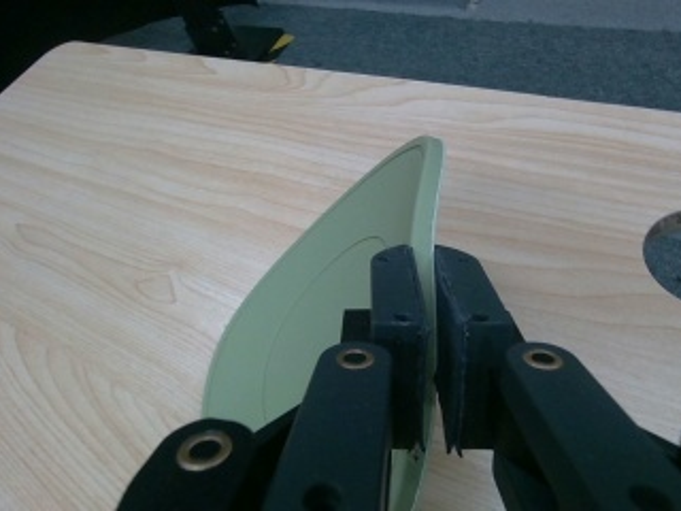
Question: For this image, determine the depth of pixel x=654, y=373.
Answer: 167 millimetres.

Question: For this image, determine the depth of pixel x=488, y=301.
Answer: 81 millimetres.

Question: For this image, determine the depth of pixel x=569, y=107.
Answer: 247 millimetres.

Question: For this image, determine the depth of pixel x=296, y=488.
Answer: 49 millimetres.

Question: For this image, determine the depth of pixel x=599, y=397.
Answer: 59 millimetres.

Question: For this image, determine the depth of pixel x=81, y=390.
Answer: 241 millimetres.

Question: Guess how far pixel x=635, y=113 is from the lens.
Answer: 231 millimetres.

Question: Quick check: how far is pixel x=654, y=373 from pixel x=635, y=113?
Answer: 141 millimetres.

